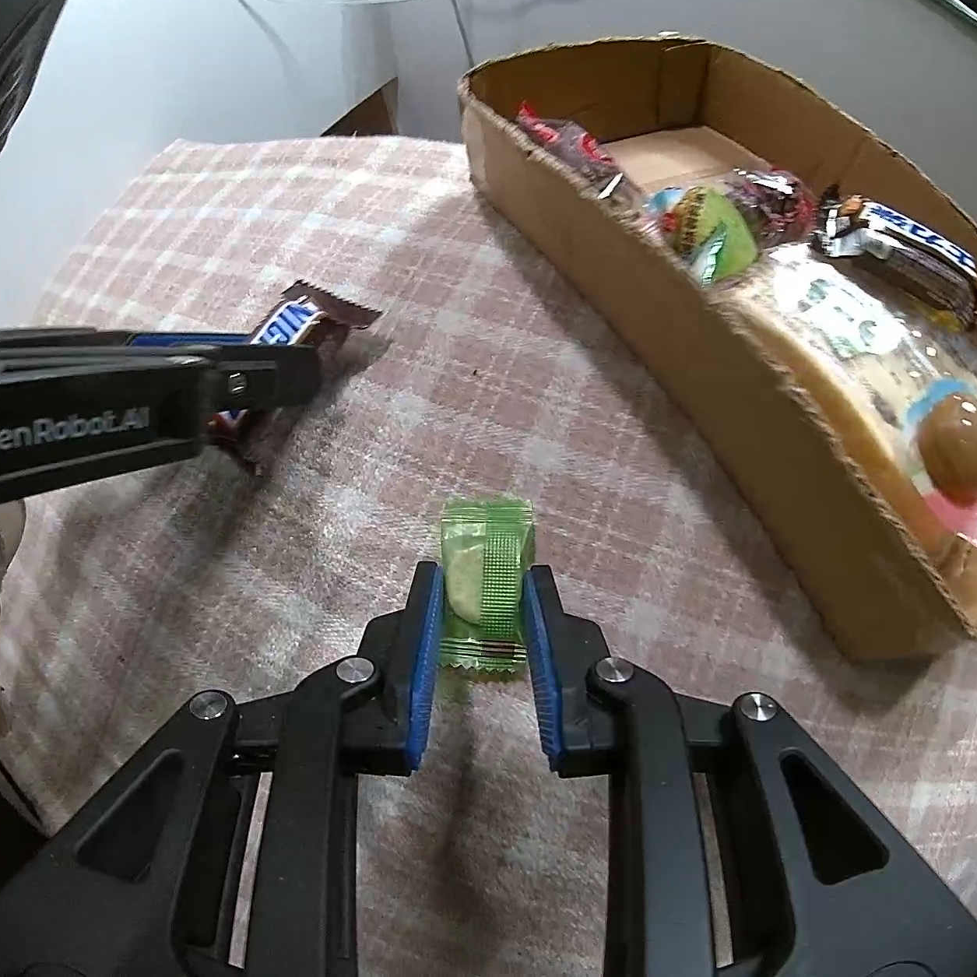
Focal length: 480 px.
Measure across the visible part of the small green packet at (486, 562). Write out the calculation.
Actual size: about 4.9 cm
Endpoints: (486, 670), (487, 500)
Size in the image = sqrt((487 - 486)^2 + (670 - 500)^2) = 170 px
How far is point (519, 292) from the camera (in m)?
0.179
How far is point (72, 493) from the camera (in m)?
0.165
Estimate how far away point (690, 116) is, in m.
0.211
